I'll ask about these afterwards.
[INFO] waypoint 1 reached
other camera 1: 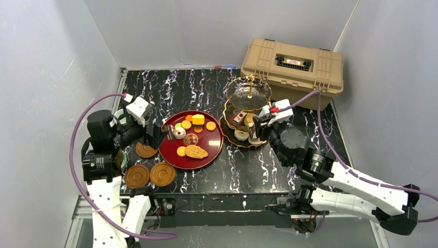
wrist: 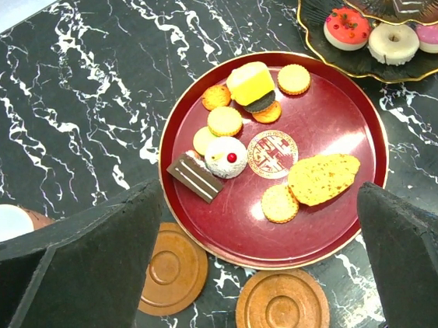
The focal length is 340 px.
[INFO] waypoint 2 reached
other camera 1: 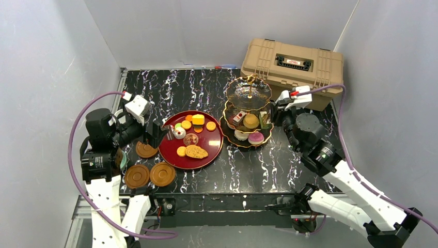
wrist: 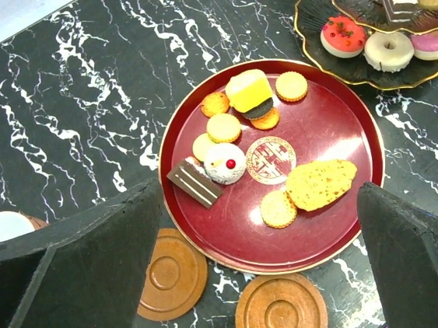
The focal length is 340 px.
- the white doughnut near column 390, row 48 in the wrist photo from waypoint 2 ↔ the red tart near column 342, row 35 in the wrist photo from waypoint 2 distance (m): 0.073
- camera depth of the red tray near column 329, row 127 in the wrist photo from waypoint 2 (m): 0.485
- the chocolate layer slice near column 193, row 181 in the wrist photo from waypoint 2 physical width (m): 0.034
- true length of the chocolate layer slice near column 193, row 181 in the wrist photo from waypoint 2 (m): 0.072
